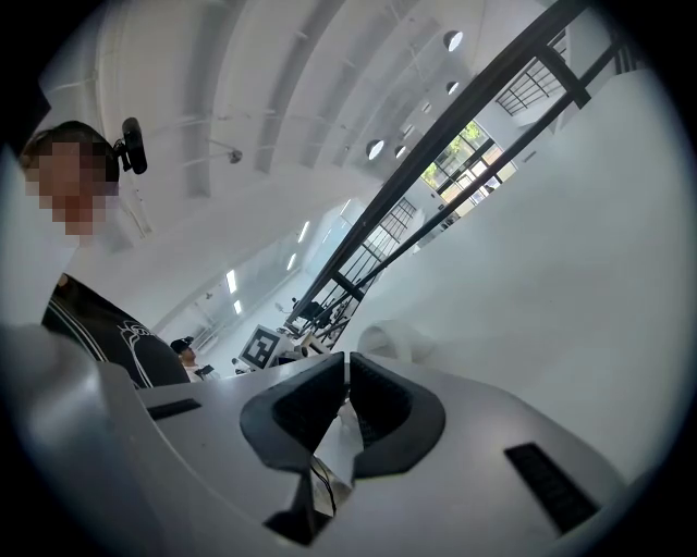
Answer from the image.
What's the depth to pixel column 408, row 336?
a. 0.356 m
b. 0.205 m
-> b.
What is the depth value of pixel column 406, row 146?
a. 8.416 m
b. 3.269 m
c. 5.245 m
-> c.
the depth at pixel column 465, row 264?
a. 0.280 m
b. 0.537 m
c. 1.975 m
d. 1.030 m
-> a.
